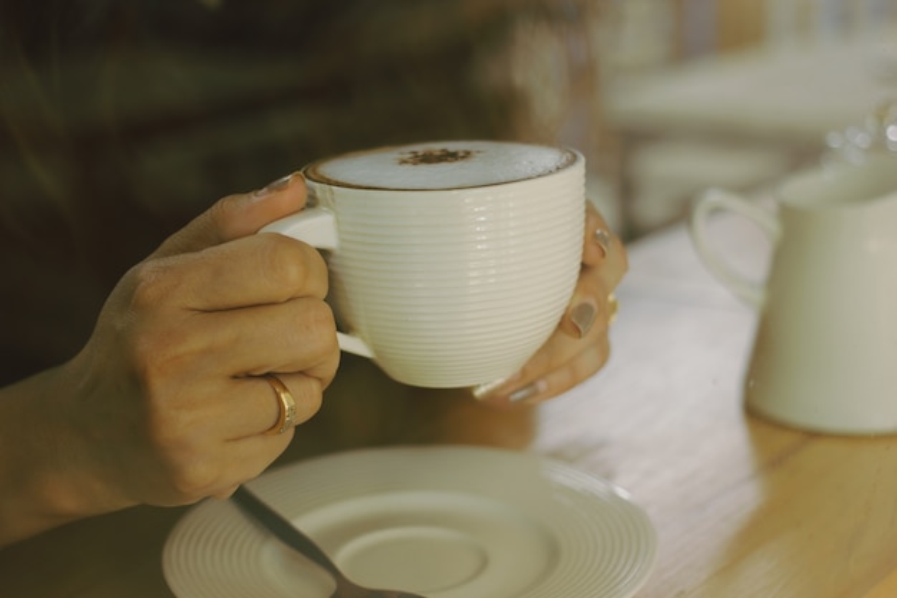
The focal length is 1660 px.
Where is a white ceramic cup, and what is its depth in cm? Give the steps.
Position in the image: (447, 253)
Endpoints: (264, 230), (579, 253)
Apparent size = sqrt((579 - 264)^2 + (253 - 230)^2) = 316 px
True size ≈ 10.7 cm
Distance from the camera = focal length * true size / apparent size = 1660 * 10.7 / 316 = 56.2 cm
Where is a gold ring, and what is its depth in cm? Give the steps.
Position in the image: (284, 406)
Endpoints: (275, 376), (284, 430)
Apparent size = sqrt((284 - 275)^2 + (430 - 376)^2) = 55 px
True size ≈ 1.9 cm
Distance from the camera = focal length * true size / apparent size = 1660 * 1.9 / 55 = 57.3 cm
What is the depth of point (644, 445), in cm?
71.6
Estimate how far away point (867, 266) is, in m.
0.697
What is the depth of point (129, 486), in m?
0.600
